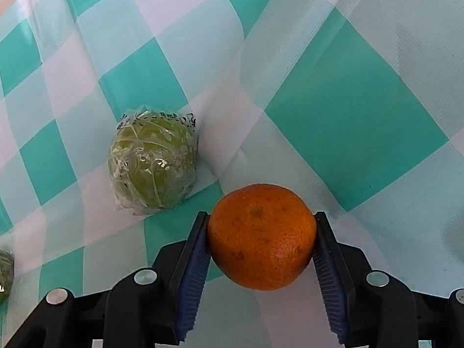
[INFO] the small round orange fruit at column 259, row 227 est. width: 38 mm
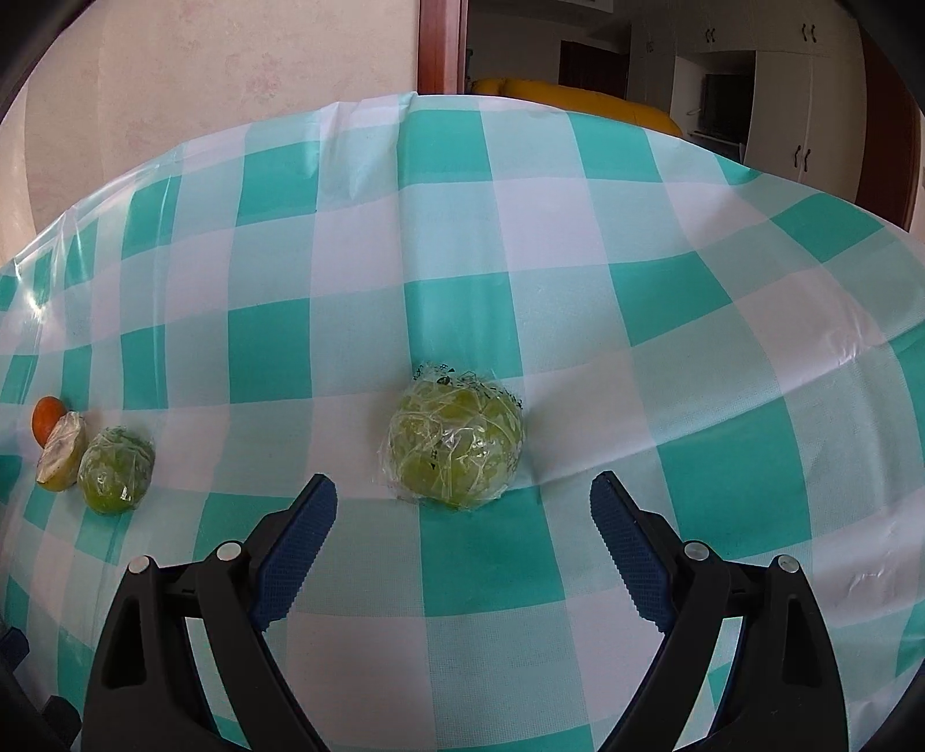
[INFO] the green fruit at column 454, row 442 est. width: 57 mm
